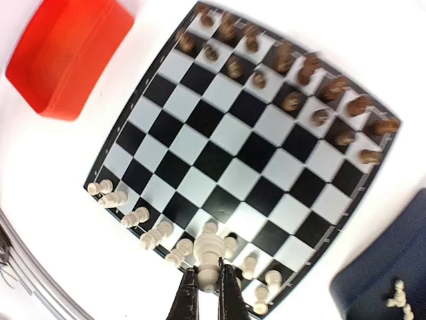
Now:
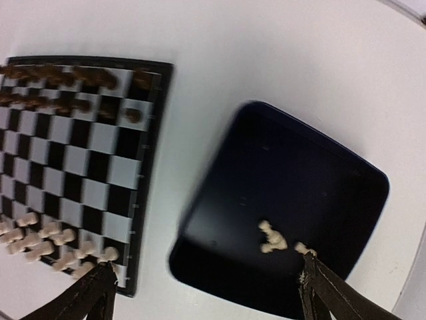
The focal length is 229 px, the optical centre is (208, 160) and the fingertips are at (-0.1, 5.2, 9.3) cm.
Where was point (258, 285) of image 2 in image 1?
out of view
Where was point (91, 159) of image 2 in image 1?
[302, 176]
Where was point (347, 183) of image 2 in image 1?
out of view
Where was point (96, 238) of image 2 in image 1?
[264, 258]
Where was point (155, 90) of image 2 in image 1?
[386, 139]
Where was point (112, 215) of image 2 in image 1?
[297, 241]
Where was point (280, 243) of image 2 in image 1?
[401, 302]
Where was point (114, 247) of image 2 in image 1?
[279, 272]
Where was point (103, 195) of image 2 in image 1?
[301, 219]
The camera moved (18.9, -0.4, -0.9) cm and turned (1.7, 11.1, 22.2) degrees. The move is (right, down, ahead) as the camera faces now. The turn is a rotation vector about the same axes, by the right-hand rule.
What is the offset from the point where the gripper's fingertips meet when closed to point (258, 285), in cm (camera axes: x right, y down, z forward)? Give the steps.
Same point in image 1: out of view, so can't triangulate
Estimated depth ≈ 24.8 cm
Right of the camera ≈ 6.2 cm
Down from the camera ≈ 15.3 cm
Offset = (right, down, depth) - fingertips = (6.2, 15.3, 24.8) - (-0.1, 5.2, 9.3) = (6.3, 10.1, 15.5) cm
Between the fingers? no
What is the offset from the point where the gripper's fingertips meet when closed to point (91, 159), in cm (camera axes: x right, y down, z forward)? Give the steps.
Same point in image 1: (302, 176)
Lens distortion: too large to triangulate
Estimated depth ≈ 24.2 cm
Right of the camera ≈ -13.5 cm
Down from the camera ≈ -0.1 cm
Offset = (right, down, depth) - fingertips = (-13.5, -0.1, 24.2) - (-0.1, 5.2, 9.3) = (-13.4, -5.3, 14.9) cm
Between the fingers? no
